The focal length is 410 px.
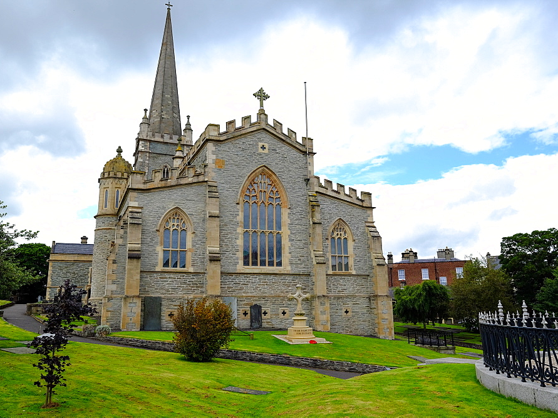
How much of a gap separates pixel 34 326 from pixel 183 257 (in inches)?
394

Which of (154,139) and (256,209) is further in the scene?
(154,139)

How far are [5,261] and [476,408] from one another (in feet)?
62.5

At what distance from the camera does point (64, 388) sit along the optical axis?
952 centimetres

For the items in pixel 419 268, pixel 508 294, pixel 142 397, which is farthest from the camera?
pixel 419 268

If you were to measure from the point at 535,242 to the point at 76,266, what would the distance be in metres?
52.2

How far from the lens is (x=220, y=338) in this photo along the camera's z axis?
16.8 metres

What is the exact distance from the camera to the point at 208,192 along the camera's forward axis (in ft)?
91.4

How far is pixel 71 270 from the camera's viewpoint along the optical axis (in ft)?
166

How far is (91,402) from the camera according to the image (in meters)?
8.77

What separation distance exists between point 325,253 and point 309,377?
1624 cm

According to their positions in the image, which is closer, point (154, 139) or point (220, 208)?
point (220, 208)

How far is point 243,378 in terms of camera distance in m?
13.6

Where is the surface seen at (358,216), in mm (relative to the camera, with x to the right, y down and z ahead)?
(6298, 570, 32779)

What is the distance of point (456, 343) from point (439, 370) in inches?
1073

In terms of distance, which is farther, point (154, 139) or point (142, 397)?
point (154, 139)

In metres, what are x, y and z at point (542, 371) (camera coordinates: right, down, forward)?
(4.39, 2.71, 6.97)

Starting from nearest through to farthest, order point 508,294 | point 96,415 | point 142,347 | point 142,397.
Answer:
1. point 96,415
2. point 142,397
3. point 142,347
4. point 508,294

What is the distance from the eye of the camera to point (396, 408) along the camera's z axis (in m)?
8.05

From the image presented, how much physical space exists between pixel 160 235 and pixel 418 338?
24106 mm

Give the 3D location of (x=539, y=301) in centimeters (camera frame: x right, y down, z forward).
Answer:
(2106, 753, 3388)

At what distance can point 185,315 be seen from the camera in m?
16.8

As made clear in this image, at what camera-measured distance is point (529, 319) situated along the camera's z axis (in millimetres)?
8765
